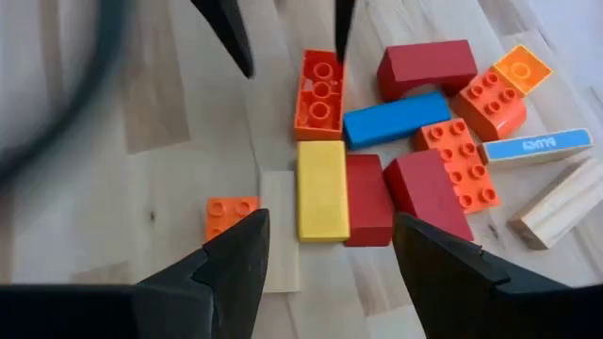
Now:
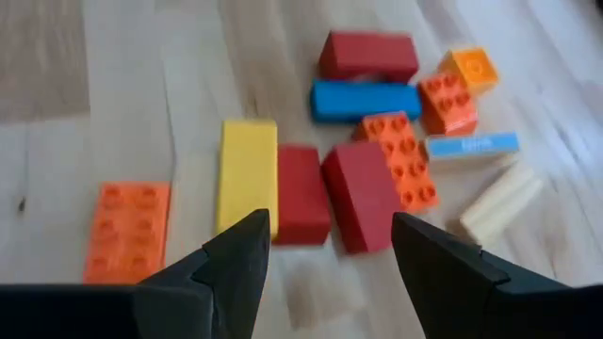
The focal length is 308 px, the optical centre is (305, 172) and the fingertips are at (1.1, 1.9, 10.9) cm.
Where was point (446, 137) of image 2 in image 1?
[501, 140]
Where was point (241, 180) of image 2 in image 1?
[317, 192]
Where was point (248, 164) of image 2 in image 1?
[321, 179]
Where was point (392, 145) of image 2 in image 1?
[450, 151]
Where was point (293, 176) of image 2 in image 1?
[360, 186]
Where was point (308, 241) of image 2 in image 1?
[376, 242]
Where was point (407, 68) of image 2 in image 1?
[464, 73]
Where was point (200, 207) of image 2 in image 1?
[282, 213]
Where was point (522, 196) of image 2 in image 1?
[592, 194]
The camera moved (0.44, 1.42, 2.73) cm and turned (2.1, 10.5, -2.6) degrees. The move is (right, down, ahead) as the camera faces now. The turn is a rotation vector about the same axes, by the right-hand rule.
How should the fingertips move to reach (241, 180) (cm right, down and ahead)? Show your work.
Match in image 1: (317, 192)
Lens distortion: small
Corrected for the turn = (317, 192) rotated by (-2.1, -10.5, 2.6) degrees = (259, 203)
Parallax in y = 203 - 180 = 23 px
Pixels from centre = 203 - 172 = 31 px
Depth = (focal length * move down - pixels from centre * move ahead) / parallax = (308 * 1.42 - 31 * 2.73) / 23 = (437.36 - 84.63) / 23 = 352.73 / 23 = 15.3 cm
Right of the camera = (x - centre x) * depth / focal length = (241 - 305) * 15.3 / 308 = -3.2 cm
Down from the camera = (y - centre y) * depth / focal length = (180 - 172) * 15.3 / 308 = 0.4 cm
From the fingertips = (right, down, depth) - fingertips = (-3.2, 0.4, 15.3) - (1.1, 1.9, 10.9) = (-4.3, -1.5, 4.4) cm
Between the fingers? no
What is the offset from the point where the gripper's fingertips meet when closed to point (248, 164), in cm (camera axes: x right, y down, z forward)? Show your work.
Match in image 1: (321, 179)
Lens distortion: small
Corrected for the turn = (321, 179) rotated by (-2.1, -10.5, 2.6) degrees = (264, 190)
Parallax in y = 190 - 164 = 26 px
Pixels from centre = 190 - 172 = 18 px
Depth = (focal length * move down - pixels from centre * move ahead) / parallax = (308 * 1.42 - 18 * 2.73) / 26 = (437.36 - 49.14) / 26 = 388.22 / 26 = 14.9 cm
Right of the camera = (x - centre x) * depth / focal length = (248 - 305) * 14.9 / 308 = -2.8 cm
Down from the camera = (y - centre y) * depth / focal length = (164 - 172) * 14.9 / 308 = -0.4 cm
From the fingertips = (right, down, depth) - fingertips = (-2.8, -0.4, 14.9) - (1.1, 1.9, 10.9) = (-3.9, -2.3, 4.0) cm
Between the fingers? no
